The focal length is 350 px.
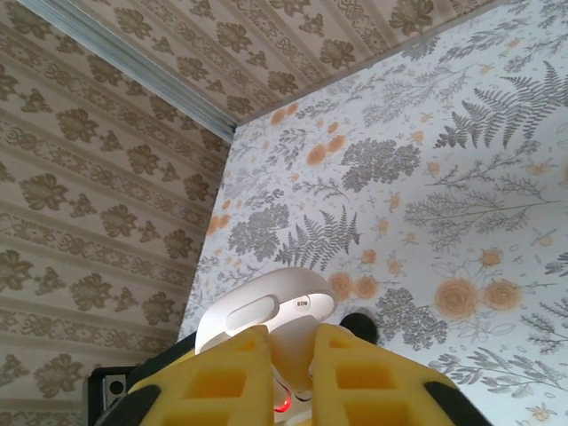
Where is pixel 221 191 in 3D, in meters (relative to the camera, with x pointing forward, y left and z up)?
(0.766, 0.144, 0.047)

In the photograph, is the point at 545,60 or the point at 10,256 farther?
the point at 10,256

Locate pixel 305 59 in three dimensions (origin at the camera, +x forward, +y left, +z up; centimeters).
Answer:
(66.1, -3.7, 29.4)

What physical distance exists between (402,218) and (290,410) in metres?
0.363

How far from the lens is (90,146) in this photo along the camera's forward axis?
0.662 meters

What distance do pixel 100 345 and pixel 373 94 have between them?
2.145ft

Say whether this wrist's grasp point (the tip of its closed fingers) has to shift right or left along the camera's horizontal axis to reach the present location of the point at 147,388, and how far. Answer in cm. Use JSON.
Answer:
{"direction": "left", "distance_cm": 2.7}

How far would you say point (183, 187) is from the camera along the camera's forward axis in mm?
798

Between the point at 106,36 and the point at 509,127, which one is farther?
the point at 106,36

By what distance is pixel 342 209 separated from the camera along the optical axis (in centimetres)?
50.6

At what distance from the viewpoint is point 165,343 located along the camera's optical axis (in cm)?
71.9

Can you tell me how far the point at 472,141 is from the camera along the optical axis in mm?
409

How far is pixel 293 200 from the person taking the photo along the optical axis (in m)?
0.589

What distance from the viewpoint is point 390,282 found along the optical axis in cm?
41.0

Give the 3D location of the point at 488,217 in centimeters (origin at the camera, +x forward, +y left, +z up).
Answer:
(36.3, -21.3, -0.5)

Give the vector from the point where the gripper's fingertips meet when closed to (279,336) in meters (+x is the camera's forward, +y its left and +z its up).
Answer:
(0.002, 0.003, 0.001)

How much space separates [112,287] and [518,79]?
0.722 meters

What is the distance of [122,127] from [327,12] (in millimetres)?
458

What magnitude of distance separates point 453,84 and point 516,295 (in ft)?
0.932

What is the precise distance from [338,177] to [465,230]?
21.1cm

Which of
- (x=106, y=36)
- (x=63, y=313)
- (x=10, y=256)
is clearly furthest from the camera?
(x=106, y=36)

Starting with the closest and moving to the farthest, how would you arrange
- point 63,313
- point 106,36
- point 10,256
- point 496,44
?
point 496,44 → point 10,256 → point 63,313 → point 106,36

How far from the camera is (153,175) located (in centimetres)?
74.8

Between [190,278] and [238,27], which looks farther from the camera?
[190,278]

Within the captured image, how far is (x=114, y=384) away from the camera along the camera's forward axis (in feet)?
0.504

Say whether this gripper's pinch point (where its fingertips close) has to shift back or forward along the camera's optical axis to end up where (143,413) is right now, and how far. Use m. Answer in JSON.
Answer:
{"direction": "back", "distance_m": 0.037}

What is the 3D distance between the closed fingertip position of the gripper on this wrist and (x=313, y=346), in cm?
1.7
